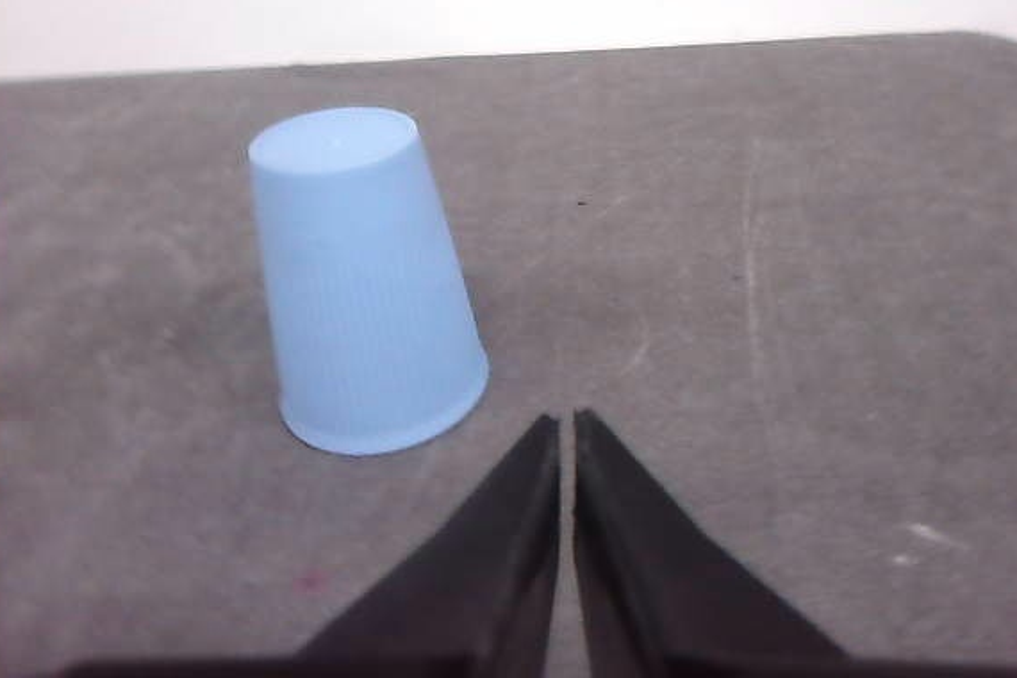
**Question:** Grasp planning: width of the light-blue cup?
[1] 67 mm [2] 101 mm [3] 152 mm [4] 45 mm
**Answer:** [1]

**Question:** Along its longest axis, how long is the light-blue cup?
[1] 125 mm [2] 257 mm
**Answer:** [1]

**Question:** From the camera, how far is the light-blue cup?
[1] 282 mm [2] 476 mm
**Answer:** [1]

